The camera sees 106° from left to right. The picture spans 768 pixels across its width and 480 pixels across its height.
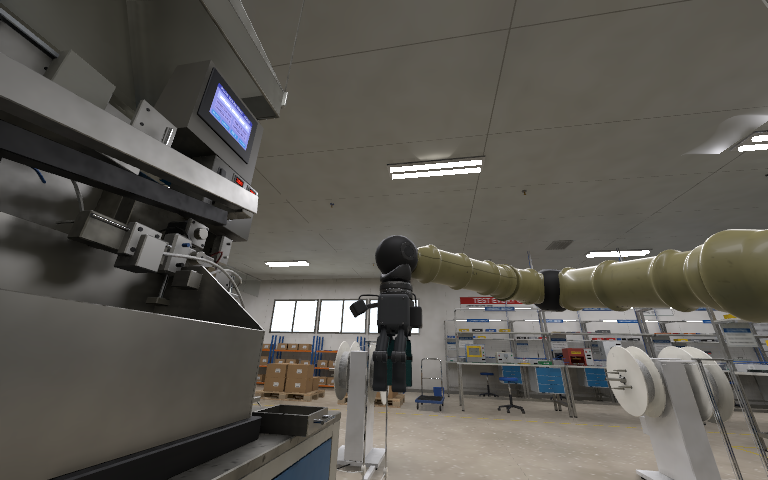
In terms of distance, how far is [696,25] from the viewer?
7.107 feet

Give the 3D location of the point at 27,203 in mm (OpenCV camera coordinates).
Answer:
(-655, -67, 534)

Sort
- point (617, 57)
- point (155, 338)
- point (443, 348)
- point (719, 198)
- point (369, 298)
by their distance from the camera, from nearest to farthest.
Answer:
point (155, 338) < point (617, 57) < point (719, 198) < point (443, 348) < point (369, 298)

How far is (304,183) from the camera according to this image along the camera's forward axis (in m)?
4.294

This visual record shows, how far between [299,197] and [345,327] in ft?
17.506

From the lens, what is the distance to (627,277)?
21.33 inches

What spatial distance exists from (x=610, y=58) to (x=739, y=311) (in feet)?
9.636

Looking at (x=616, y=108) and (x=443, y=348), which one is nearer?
(x=616, y=108)

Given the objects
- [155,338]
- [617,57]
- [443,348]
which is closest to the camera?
[155,338]

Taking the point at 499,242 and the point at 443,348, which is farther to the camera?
the point at 443,348

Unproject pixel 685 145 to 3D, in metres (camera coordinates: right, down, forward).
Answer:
(3.471, -1.088, 3.349)

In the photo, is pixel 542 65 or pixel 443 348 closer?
pixel 542 65

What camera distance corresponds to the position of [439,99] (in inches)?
111.92

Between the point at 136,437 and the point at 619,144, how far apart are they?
4464 mm

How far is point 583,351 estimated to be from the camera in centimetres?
536.8

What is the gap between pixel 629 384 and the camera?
2425 millimetres

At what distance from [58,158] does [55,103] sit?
6.9 centimetres

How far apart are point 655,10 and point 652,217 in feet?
13.647

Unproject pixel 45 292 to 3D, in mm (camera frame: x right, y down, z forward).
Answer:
(-447, 69, 384)

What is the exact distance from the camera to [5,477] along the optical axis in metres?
0.191

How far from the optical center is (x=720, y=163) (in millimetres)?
3630

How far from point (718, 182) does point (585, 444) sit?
12.947ft

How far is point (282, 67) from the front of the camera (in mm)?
2569
